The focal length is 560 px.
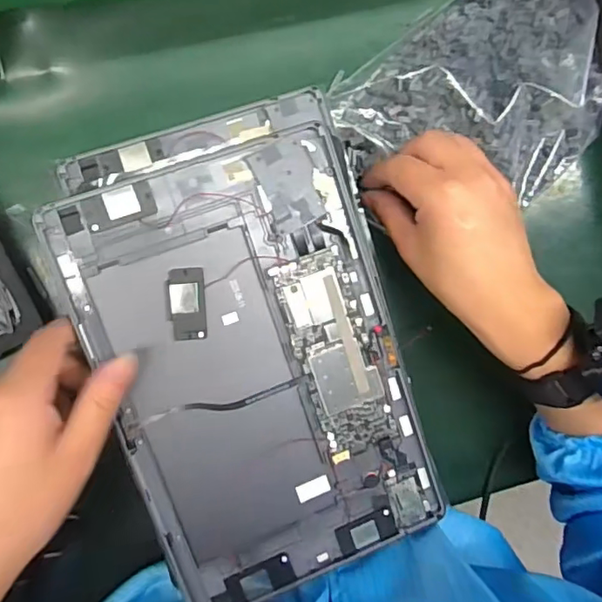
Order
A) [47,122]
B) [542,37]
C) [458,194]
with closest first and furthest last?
[458,194], [47,122], [542,37]

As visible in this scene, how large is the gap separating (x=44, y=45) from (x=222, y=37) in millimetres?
109

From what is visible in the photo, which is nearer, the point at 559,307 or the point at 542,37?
the point at 559,307

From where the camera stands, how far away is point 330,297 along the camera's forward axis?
1.078 ft

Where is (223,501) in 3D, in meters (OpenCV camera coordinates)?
(-0.046, 0.118, 0.325)

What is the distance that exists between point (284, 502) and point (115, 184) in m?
0.21

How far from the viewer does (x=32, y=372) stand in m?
0.26

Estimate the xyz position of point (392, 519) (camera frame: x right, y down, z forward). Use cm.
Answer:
(5.7, 13.6, 34.6)

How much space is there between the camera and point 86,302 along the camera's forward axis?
0.30m

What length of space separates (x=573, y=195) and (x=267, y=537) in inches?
12.45

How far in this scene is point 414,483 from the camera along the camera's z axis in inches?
13.75

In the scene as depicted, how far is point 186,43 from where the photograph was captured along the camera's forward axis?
14.10 inches

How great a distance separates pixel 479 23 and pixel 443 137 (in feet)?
0.33

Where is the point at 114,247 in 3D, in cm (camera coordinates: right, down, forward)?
(-10.1, -2.9, 29.9)

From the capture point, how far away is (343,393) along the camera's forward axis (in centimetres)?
33.4

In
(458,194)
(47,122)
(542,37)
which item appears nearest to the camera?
(458,194)

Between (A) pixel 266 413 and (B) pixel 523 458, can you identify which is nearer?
(A) pixel 266 413

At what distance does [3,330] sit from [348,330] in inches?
8.24

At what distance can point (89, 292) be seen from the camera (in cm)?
29.9

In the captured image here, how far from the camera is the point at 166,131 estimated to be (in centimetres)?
33.7

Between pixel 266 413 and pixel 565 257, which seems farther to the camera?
pixel 565 257

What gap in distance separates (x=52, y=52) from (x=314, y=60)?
0.16 m

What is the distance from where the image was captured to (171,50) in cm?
35.6
